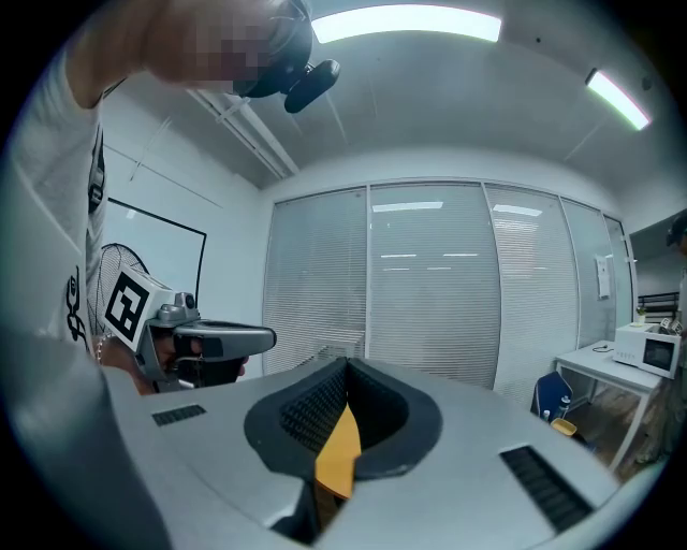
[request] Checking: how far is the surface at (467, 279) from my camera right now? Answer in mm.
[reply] 1171mm.
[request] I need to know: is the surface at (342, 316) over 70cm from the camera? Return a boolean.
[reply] True
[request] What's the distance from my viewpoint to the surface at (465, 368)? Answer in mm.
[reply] 1034mm.
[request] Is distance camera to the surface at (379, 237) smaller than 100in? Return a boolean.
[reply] True
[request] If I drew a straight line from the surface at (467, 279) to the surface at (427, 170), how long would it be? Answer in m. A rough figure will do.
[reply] 1.18m.
